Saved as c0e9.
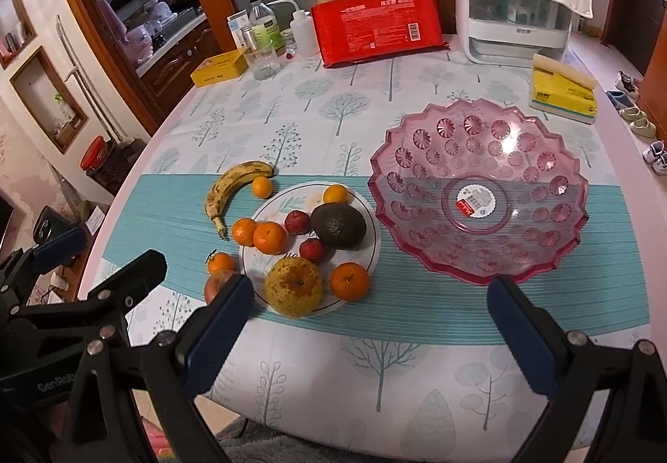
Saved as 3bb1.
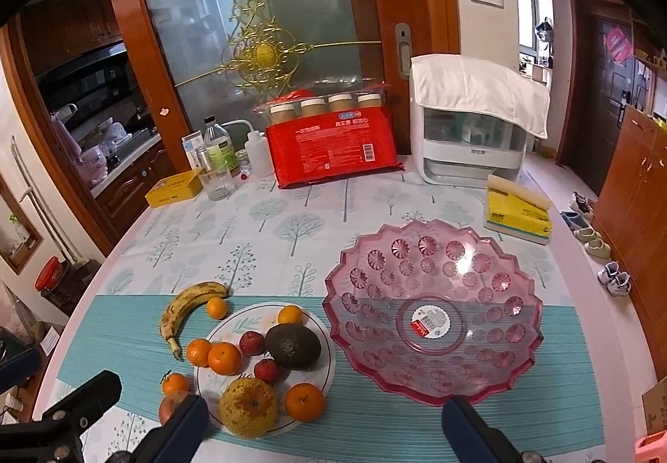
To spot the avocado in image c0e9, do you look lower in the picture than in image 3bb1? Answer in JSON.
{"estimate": "no"}
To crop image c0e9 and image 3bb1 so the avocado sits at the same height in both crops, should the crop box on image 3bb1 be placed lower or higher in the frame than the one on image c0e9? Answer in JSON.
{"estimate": "lower"}
